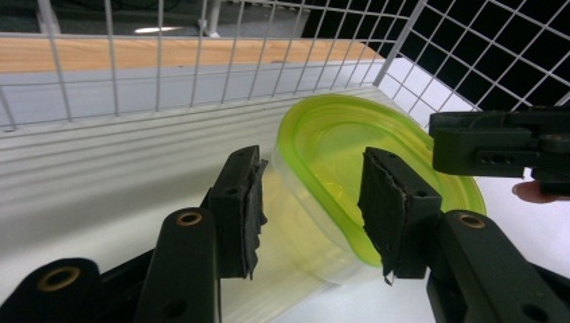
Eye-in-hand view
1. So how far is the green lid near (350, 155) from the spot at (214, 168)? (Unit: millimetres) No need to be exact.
Just about 86 mm.
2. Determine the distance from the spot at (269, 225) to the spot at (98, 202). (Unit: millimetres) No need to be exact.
approx 91 mm
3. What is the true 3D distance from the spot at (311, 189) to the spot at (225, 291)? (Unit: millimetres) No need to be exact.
It comes to 68 mm.
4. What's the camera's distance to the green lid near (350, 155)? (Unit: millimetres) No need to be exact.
It's about 157 mm away.
